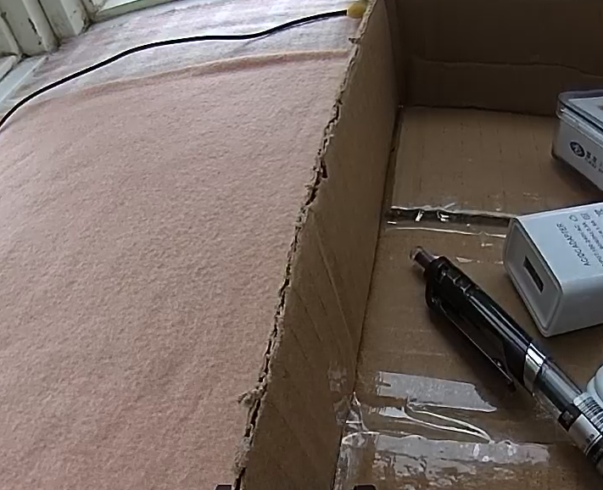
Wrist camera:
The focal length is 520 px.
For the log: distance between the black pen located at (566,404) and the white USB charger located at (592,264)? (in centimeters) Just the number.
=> 4.3
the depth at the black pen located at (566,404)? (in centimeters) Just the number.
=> 11.5
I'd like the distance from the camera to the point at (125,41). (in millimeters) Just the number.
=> 419
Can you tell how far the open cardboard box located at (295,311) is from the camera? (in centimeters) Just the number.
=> 9.9
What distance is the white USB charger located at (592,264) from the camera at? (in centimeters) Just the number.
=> 13.5
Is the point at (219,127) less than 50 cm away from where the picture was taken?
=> yes
